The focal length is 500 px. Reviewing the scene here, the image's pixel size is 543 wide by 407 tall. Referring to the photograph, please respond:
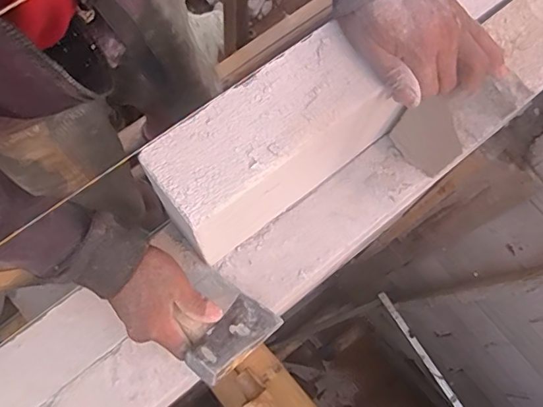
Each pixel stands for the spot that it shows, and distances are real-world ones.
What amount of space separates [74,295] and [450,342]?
174.8 cm

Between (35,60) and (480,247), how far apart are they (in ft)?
3.967

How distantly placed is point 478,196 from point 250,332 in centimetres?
81.5

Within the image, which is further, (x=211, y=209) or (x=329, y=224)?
(x=329, y=224)

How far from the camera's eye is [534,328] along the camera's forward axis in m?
1.358

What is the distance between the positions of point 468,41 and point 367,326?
2.553 meters

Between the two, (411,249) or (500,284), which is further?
(411,249)

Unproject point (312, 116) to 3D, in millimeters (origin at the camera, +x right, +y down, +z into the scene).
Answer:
(32, -69, 394)

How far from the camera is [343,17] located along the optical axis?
0.405 m

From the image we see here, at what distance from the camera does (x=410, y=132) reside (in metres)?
0.559

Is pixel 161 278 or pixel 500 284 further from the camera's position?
pixel 500 284

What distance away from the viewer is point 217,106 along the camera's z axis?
396mm

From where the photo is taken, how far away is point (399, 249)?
1.787 m

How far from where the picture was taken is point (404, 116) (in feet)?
1.787

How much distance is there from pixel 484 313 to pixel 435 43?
135.2cm

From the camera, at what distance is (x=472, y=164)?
3.301ft

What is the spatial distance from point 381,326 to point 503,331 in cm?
123.8

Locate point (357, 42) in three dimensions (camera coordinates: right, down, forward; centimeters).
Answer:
(7.0, -13.1, 40.3)

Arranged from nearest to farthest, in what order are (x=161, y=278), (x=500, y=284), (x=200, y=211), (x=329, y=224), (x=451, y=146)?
(x=200, y=211) → (x=161, y=278) → (x=451, y=146) → (x=329, y=224) → (x=500, y=284)

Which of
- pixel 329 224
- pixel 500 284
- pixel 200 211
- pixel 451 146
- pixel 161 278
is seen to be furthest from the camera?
pixel 500 284

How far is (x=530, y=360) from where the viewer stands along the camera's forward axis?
1.471 metres

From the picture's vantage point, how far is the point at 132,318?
0.451 m

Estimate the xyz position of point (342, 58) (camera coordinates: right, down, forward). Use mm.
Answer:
(59, -120, 412)
